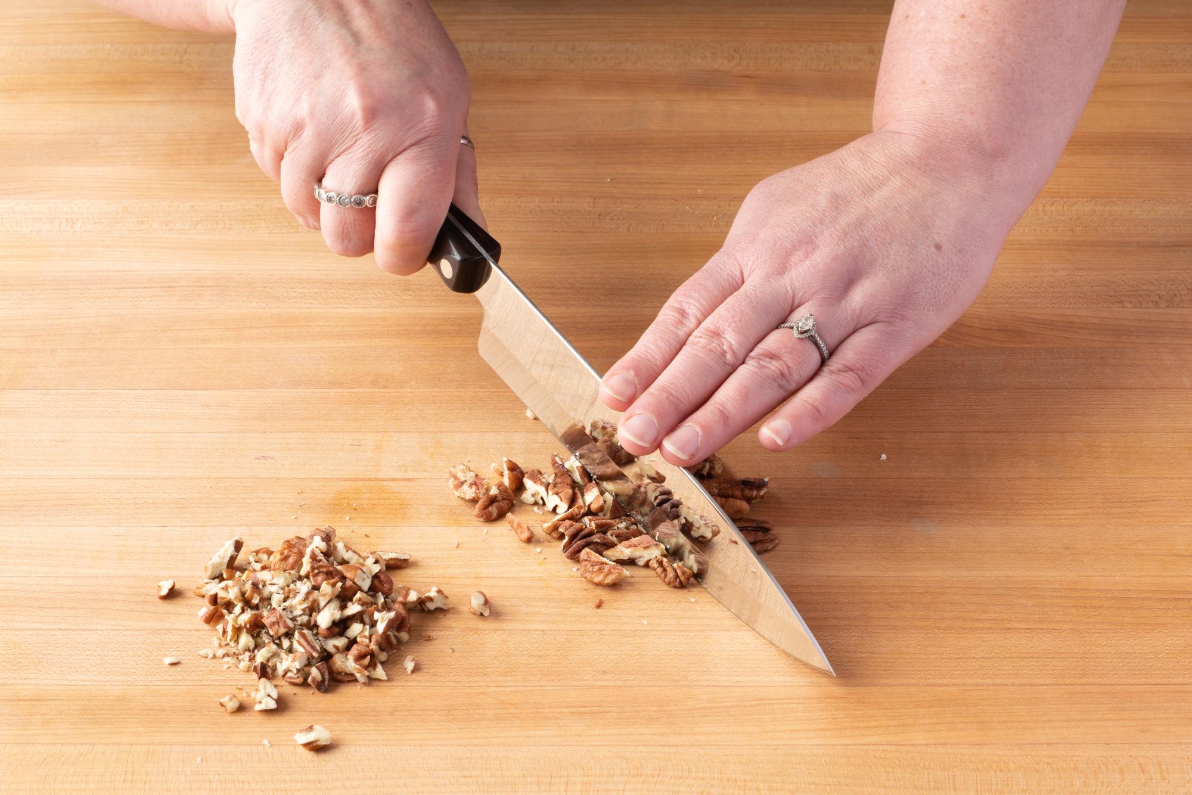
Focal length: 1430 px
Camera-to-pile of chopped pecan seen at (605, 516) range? 530mm
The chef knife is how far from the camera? 533mm
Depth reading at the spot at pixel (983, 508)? 536mm
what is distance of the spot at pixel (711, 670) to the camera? 495mm
